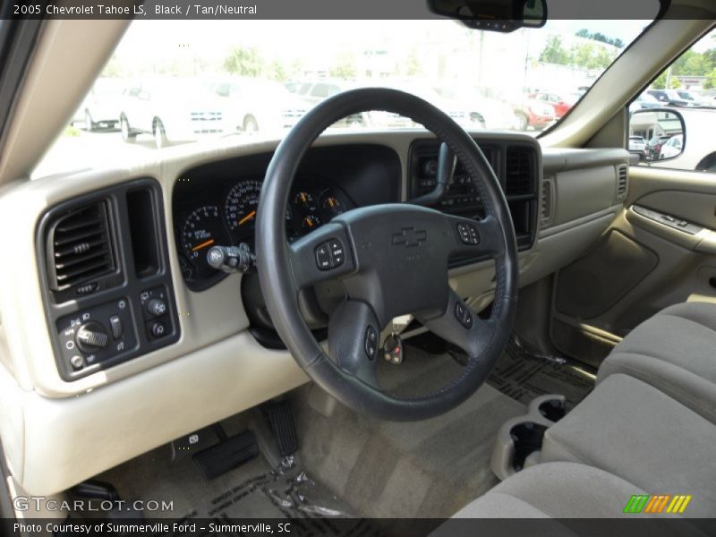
farther item, the instrument cluster vs the steering wheel near (385, 268):
the instrument cluster
the steering wheel near (385, 268) width across:
0.41 m
3D dist the steering wheel near (385, 268) to the instrument cluster near (242, 220):
0.27 m
